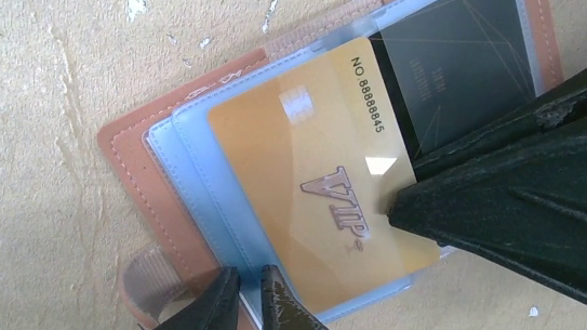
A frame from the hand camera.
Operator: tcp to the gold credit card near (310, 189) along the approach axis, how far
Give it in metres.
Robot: Around 0.015 metres to go.
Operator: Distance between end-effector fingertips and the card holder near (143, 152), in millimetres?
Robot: About 55 millimetres.
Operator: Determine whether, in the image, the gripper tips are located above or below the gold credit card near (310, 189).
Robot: The gripper tips appear below the gold credit card near (310, 189) in the image.
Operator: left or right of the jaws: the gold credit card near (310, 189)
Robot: I'd say right.
